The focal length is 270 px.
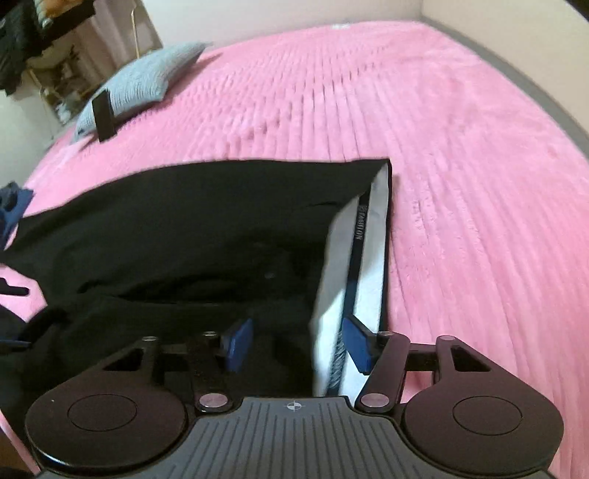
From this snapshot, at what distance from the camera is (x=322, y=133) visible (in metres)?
0.301

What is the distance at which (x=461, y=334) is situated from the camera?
0.144m

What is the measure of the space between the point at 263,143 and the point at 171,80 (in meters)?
0.509

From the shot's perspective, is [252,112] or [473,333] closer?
[473,333]

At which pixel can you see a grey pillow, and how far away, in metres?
(139, 84), 0.526 metres

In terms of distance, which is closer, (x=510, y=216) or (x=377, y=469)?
(x=377, y=469)

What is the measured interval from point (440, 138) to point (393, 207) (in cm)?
12.5

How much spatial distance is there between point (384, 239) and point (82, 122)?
86.5 cm

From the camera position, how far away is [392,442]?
43 mm

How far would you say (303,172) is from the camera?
0.263m

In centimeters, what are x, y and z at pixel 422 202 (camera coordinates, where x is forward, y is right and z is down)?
(20.9, 11.4, -4.5)

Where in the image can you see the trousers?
(184, 228)

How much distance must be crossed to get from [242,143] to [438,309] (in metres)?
0.296

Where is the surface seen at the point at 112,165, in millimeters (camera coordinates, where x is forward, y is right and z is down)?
(428, -336, -174)

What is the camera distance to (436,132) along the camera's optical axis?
0.839 ft

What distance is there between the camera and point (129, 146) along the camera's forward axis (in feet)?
1.484

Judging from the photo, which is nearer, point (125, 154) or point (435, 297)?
point (435, 297)

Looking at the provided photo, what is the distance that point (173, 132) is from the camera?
421 millimetres

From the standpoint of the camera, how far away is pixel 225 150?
1.100ft
